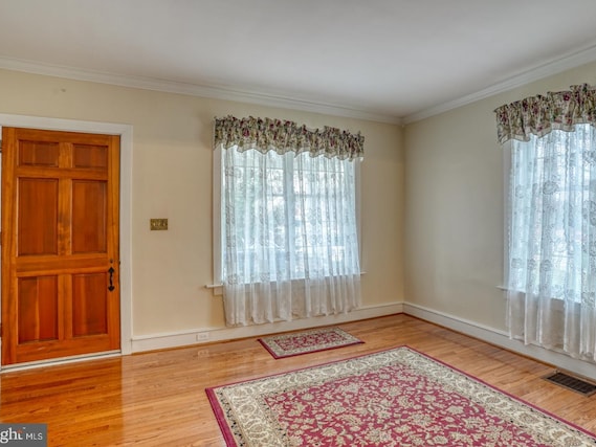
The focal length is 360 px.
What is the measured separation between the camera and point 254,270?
3945 millimetres

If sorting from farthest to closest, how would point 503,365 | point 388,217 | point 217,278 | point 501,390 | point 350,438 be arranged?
point 388,217 → point 217,278 → point 503,365 → point 501,390 → point 350,438

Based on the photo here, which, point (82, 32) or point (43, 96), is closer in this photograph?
point (82, 32)

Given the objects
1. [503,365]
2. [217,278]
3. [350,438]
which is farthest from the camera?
[217,278]

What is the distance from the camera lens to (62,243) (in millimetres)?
3356

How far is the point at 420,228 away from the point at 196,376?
3241 millimetres

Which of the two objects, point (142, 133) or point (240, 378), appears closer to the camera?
point (240, 378)

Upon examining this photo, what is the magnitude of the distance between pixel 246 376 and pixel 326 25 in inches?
112

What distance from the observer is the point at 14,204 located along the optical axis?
3.21m

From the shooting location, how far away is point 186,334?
12.4ft

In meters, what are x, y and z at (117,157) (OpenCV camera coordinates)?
(-1.75, -0.64, 3.54)

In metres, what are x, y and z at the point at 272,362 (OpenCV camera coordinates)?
(-0.23, 1.30, 3.33)

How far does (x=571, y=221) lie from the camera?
2895 millimetres

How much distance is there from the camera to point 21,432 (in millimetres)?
2296

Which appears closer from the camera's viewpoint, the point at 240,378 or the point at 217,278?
the point at 240,378

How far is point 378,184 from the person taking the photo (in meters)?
4.79

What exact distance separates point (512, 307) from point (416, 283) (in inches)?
58.0

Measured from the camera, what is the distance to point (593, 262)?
108 inches

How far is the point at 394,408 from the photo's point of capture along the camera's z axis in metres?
2.47

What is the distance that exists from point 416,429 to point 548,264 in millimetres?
1946

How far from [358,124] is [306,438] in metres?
3.66

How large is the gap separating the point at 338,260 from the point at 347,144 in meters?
1.43

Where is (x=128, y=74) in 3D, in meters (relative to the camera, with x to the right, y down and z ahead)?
(-1.63, -1.43, 3.49)
